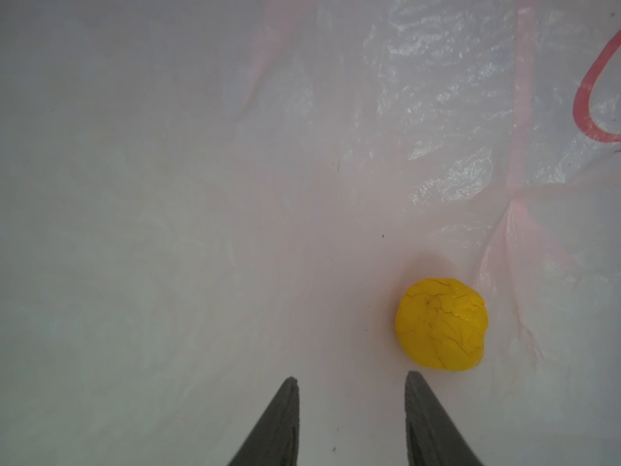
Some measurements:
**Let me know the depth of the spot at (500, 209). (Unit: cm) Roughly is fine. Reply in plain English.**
The distance between the lens and the spot at (500, 209) is 24 cm.

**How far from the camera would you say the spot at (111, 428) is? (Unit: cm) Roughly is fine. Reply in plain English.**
The spot at (111, 428) is at a depth of 14 cm.

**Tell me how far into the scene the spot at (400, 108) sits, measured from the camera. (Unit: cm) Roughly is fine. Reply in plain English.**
The spot at (400, 108) sits 23 cm from the camera.

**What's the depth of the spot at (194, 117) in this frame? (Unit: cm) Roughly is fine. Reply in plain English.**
The spot at (194, 117) appears at a camera distance of 18 cm.

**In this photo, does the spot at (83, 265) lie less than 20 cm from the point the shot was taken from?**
Yes

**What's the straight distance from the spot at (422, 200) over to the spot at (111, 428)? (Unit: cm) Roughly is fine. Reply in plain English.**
The direct distance between the spot at (422, 200) and the spot at (111, 428) works out to 25 cm.

